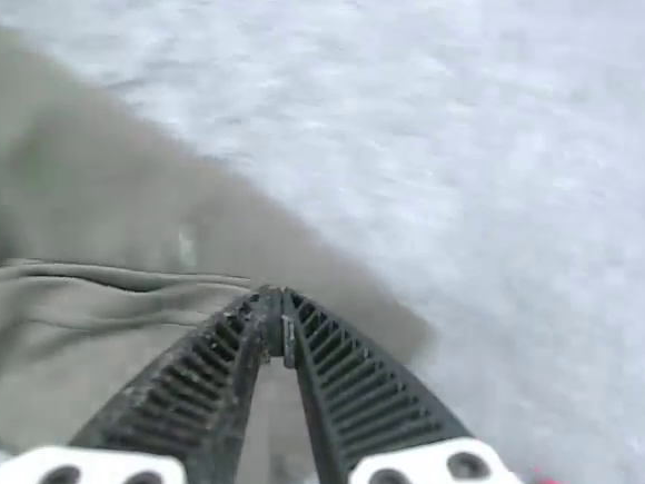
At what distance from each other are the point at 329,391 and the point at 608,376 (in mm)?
214

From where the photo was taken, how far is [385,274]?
8.58 inches

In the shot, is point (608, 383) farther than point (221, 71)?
Yes

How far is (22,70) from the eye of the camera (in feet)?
0.580

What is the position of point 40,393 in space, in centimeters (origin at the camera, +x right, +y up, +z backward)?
(-10.7, -5.7, -19.2)

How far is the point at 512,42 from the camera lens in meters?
0.218

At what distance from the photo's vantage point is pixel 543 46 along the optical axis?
222 mm

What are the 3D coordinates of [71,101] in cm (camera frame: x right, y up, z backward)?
(-9.1, 5.1, -18.2)

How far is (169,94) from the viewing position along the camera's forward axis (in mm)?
189

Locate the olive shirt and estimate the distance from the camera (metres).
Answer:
(89,253), 0.190 metres

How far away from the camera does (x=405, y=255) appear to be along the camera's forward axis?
21.9cm

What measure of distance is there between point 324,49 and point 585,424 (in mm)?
218

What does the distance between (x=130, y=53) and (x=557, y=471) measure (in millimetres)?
269

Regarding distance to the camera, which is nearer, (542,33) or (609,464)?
(542,33)

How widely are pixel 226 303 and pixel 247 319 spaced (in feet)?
0.285

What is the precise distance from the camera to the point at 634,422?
0.261 metres

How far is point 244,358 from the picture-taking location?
107 mm

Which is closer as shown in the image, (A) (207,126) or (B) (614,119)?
(A) (207,126)
